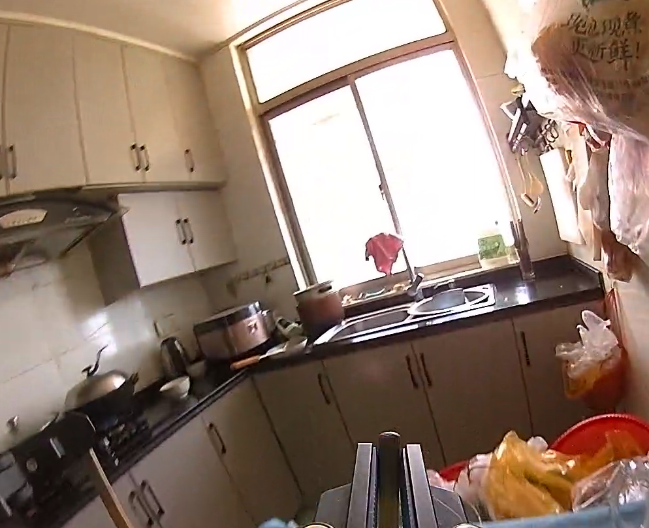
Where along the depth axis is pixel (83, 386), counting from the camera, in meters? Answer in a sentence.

Its depth is about 1.2m.

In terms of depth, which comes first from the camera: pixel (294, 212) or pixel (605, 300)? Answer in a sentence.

Pixel (605, 300) is closest.

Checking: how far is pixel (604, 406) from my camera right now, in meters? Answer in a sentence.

It's roughly 1.0m from the lens.

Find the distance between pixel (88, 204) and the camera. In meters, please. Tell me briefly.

1.3m, roughly.

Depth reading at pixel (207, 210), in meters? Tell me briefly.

About 2.1m.

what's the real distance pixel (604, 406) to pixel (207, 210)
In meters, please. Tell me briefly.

Around 2.0m.

